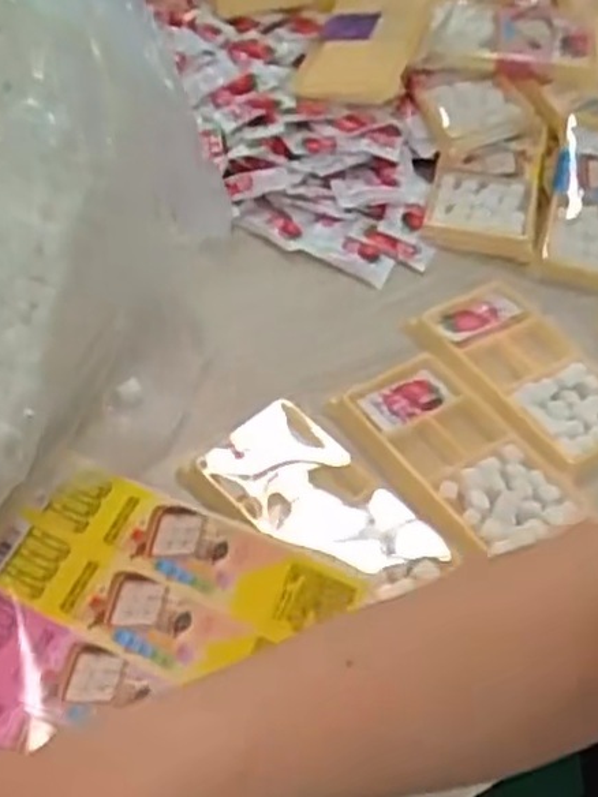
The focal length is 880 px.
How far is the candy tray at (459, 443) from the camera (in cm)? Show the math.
Edges: (372, 379), (540, 540)
Physical size ≈ 12.5 cm
Size in the image = sqrt((540 - 372)^2 + (540 - 379)^2) = 233 px
Depth = focal length * physical size / size in the image = 880 * 12.5 / 233 = 47.2 cm
